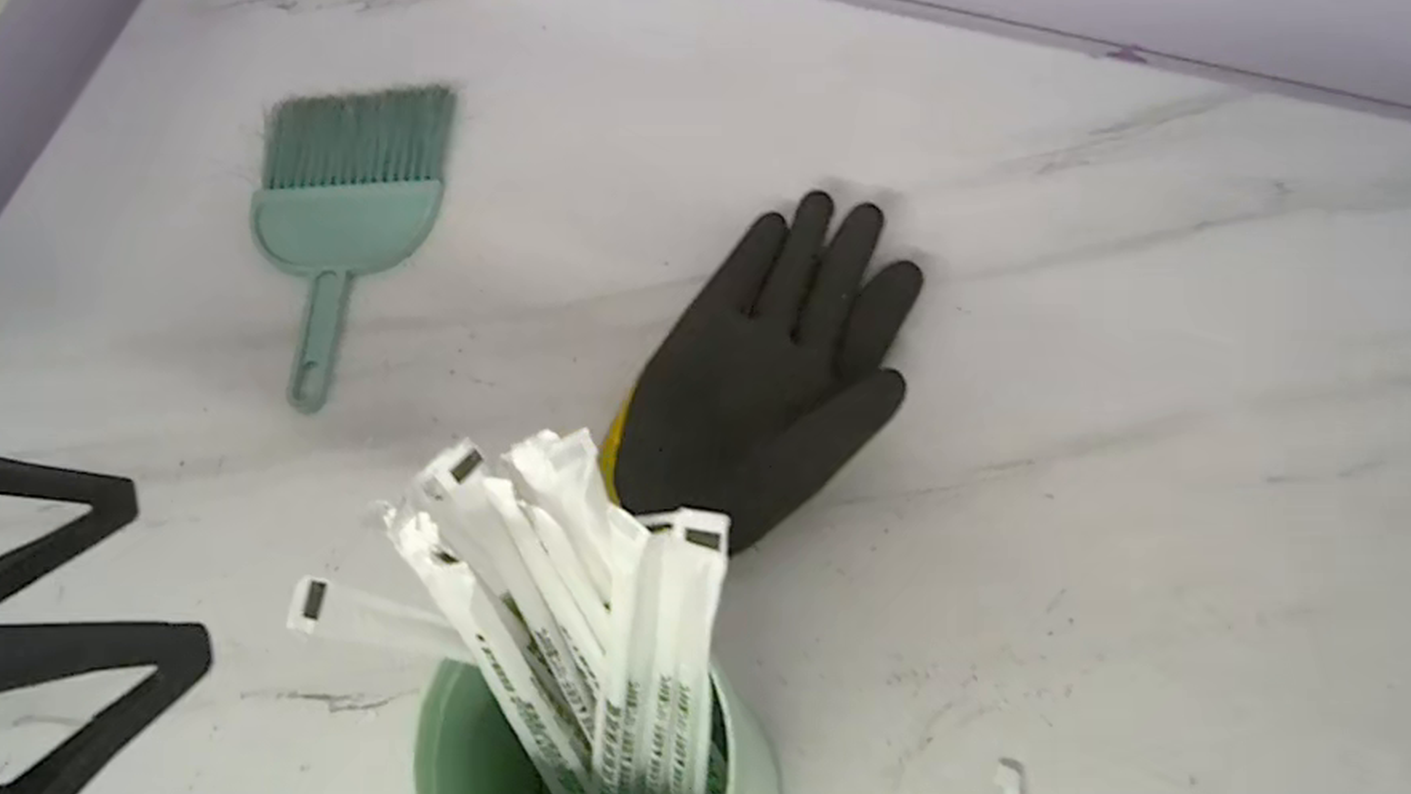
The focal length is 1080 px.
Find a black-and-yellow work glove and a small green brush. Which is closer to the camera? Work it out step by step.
Black-and-yellow work glove: pixel (773, 391), depth ≈ 51.0 cm
Small green brush: pixel (357, 151), depth ≈ 64.4 cm
Compare the depths: 51.0 < 64.4
Closer to the camera: black-and-yellow work glove
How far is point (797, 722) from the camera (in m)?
0.467
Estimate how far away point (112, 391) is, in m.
0.625
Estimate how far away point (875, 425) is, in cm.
48.0
